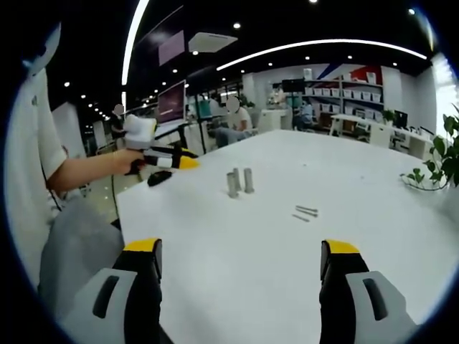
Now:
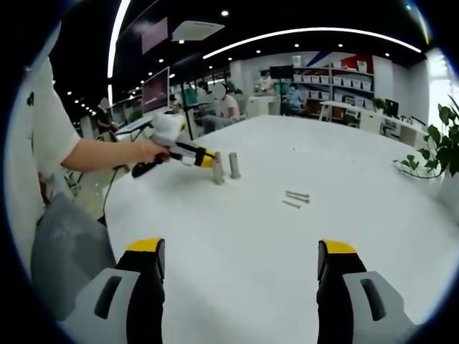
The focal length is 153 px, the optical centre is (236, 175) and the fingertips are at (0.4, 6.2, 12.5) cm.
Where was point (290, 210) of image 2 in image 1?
[299, 224]
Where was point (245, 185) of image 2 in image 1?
[257, 199]
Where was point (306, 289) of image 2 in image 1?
[309, 295]
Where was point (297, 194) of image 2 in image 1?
[307, 209]
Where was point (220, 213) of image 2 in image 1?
[233, 225]
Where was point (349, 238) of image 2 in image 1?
[354, 242]
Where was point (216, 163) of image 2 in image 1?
[232, 178]
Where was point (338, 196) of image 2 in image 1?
[344, 211]
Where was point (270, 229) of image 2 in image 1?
[279, 241]
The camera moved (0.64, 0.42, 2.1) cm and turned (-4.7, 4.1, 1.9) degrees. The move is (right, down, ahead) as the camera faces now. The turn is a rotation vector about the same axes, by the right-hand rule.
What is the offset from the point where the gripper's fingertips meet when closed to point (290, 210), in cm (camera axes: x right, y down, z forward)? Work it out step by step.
Same point in image 1: (299, 224)
Lens distortion: small
Corrected for the turn = (299, 224) rotated by (4.7, -4.1, -1.9) degrees = (287, 208)
Shift in x = 287 - 290 = -3 px, too small to triangulate
Depth: about 26.8 cm
Right of the camera: about 10.0 cm
Down from the camera: about 6.6 cm
From the fingertips = (right, down, depth) - fingertips = (10.0, 6.6, 26.8) - (0.4, 6.2, 12.5) = (9.6, 0.4, 14.3) cm
Between the fingers? no
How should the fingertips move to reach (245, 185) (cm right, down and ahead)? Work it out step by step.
Same point in image 1: (257, 199)
Lens distortion: small
Corrected for the turn = (257, 199) rotated by (4.7, -4.1, -1.9) degrees = (246, 186)
Shift in x = 246 - 245 = 1 px, too small to triangulate
Depth: about 35.2 cm
Right of the camera: about 2.0 cm
Down from the camera: about 2.5 cm
From the fingertips = (right, down, depth) - fingertips = (2.0, 2.5, 35.2) - (0.4, 6.2, 12.5) = (1.6, -3.7, 22.7) cm
Between the fingers? no
